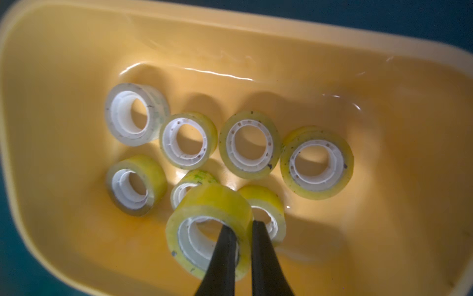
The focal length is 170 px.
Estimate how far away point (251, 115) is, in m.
0.114
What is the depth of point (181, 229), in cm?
8.4
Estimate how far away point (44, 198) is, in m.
0.111
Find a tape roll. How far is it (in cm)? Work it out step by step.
Pixel: (135, 204)
Edges: (111, 197), (164, 172)
Size in the image = √((164 - 111)² + (197 - 172)²) = 59 px
Actual size ≈ 4.9 cm
Distance from the camera = focal length × actual size / size in the image = 170 × 4.9 / 59 = 14.1 cm
